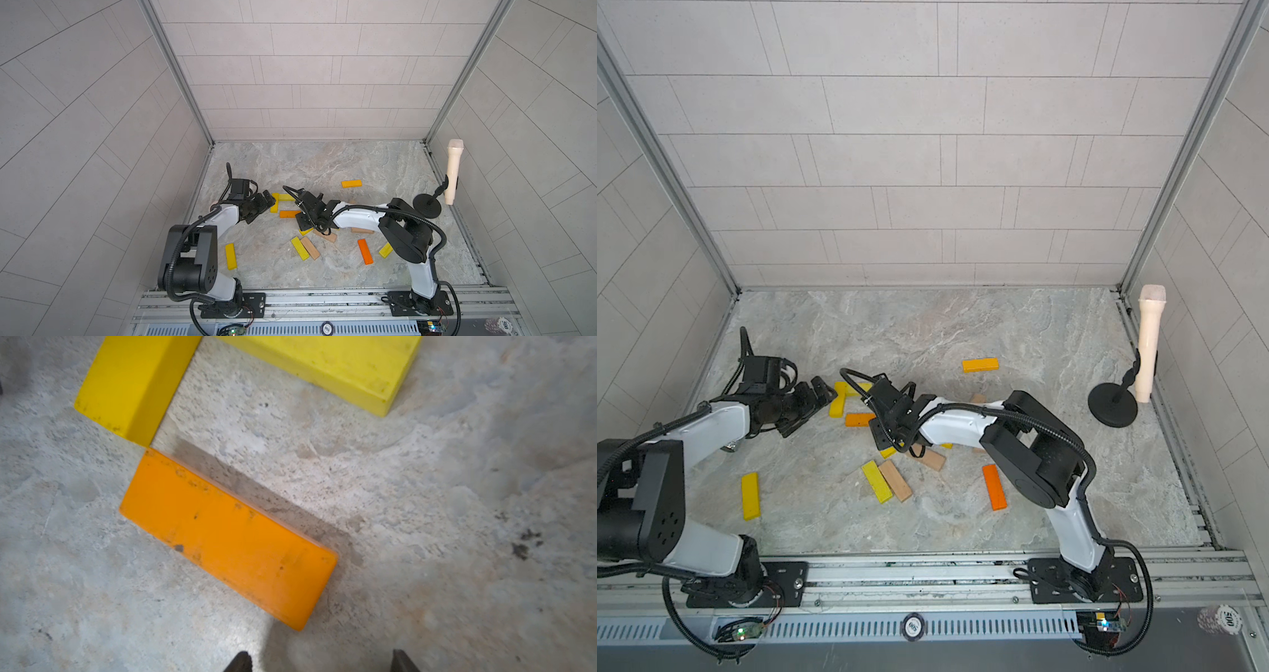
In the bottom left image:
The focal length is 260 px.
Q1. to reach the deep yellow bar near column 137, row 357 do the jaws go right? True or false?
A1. False

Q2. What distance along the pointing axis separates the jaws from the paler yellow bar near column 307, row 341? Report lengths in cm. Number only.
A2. 5.1

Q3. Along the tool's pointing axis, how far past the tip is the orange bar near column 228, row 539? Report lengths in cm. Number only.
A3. 2.1

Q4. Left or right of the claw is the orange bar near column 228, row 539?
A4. left

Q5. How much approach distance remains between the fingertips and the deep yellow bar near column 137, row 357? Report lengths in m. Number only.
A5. 0.061

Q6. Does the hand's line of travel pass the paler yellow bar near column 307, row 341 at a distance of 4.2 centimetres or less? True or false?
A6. False

